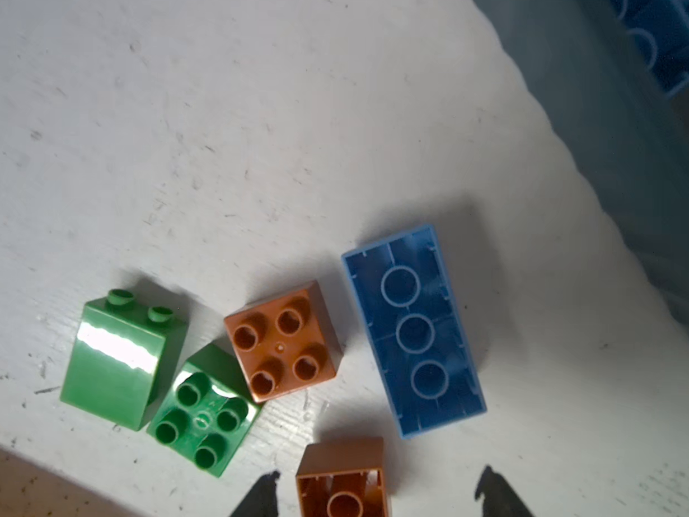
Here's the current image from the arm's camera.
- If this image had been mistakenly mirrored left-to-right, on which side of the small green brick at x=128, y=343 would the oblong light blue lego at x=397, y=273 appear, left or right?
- left
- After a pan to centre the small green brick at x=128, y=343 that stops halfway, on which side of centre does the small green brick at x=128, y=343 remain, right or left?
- left
